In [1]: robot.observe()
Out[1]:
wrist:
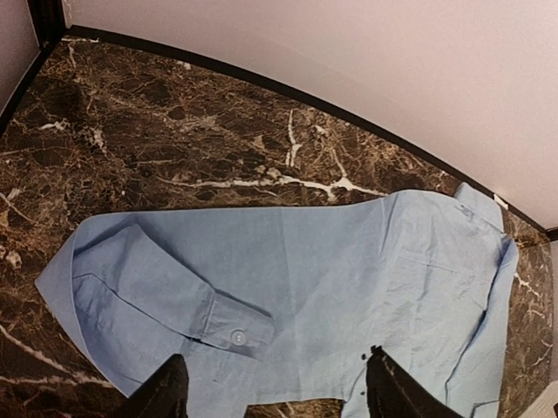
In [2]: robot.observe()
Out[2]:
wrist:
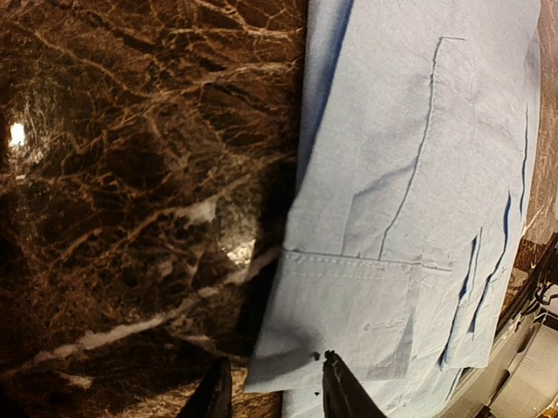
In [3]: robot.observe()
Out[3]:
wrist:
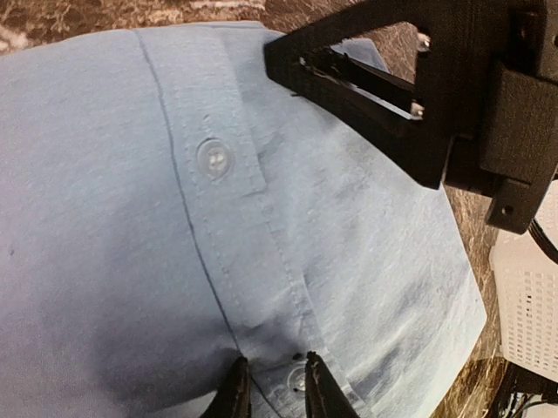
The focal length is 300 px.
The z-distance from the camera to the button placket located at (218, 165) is four inches.
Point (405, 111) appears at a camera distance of five inches.
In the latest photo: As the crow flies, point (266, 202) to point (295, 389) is three inches.
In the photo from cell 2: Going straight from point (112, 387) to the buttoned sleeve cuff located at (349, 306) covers four inches.
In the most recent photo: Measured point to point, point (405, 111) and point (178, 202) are four inches apart.
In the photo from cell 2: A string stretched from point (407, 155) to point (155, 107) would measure three inches.
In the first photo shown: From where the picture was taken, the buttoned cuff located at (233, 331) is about nine inches away.
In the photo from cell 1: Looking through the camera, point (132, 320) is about eight inches away.
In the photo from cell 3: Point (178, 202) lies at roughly three inches from the camera.
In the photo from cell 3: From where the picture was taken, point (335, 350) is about five inches away.
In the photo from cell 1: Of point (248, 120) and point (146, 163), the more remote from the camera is point (248, 120).
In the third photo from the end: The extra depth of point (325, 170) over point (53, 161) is four inches.
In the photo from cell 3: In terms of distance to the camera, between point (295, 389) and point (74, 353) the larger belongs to point (295, 389).
